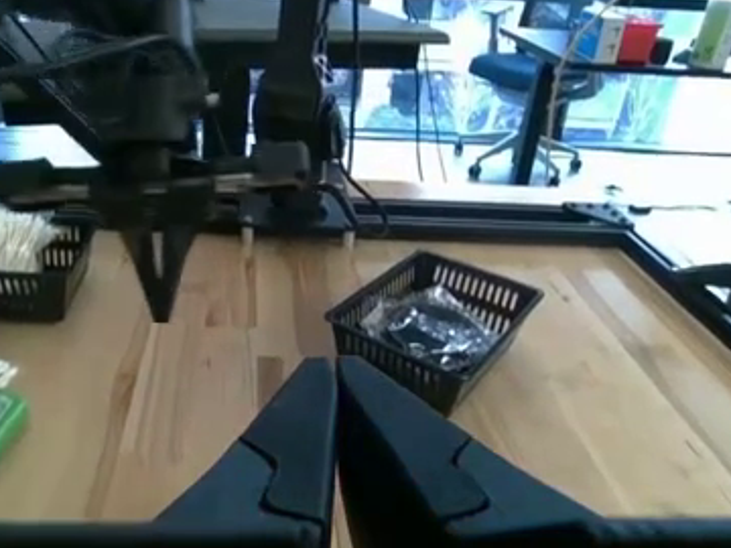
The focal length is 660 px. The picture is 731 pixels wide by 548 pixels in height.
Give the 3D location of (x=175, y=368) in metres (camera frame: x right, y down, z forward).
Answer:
(-0.143, 0.071, 0.482)

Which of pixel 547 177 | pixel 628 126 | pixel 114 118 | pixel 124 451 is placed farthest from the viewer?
pixel 628 126

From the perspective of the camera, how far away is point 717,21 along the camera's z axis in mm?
2271

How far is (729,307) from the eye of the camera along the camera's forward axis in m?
0.646

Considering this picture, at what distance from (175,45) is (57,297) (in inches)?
9.75

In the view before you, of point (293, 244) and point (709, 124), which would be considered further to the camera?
point (709, 124)

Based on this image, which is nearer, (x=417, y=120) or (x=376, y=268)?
(x=376, y=268)

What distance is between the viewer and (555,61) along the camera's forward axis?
7.600 feet

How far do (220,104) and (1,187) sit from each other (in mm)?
719

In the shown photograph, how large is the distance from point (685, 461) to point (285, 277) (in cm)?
35.1

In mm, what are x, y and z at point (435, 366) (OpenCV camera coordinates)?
(44, 60, 441)

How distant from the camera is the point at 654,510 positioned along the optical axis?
1.397 ft

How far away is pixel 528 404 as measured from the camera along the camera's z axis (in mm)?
501

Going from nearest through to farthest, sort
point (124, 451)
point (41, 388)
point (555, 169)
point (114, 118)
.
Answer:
point (114, 118) < point (124, 451) < point (41, 388) < point (555, 169)

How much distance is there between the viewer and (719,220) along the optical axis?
3271mm

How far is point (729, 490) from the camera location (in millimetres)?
450

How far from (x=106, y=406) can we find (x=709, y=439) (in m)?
0.420

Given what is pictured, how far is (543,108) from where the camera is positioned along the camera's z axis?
2.580 m

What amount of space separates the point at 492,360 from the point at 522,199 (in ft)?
1.289

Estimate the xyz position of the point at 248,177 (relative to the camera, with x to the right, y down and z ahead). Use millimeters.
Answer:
(-69, -56, 379)

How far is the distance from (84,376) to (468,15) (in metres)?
3.420

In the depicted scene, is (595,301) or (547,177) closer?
(595,301)

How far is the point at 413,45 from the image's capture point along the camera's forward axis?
3.695ft
